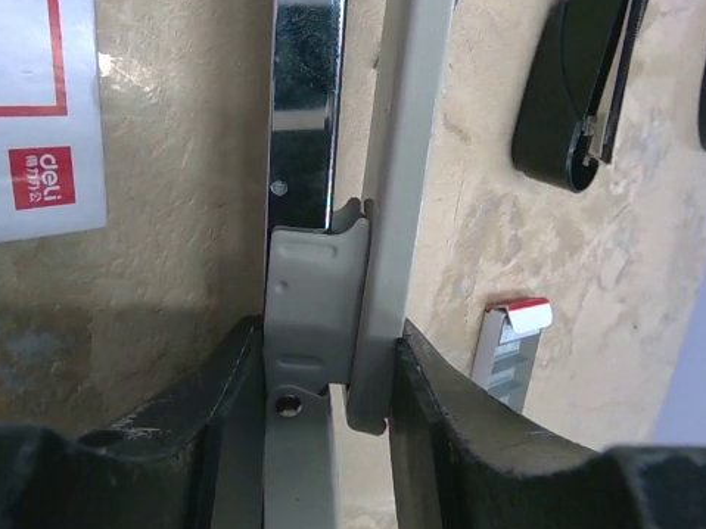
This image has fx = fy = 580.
the spot at pixel <164, 319> depth from viewpoint:
5 inches
depth reading for the spot at pixel <631, 310>:
15 inches
dist the spot at pixel <631, 310> to the spot at pixel <494, 123>:
9 inches
closest to lens, the spot at pixel <494, 123> or the spot at pixel <154, 195>:
The spot at pixel <154, 195>
Distance (the spot at pixel <127, 422>, the spot at pixel <154, 195>):
2 inches
the spot at pixel <127, 422> camera depth:
3 inches
camera range to the spot at pixel <71, 229>:
4 inches
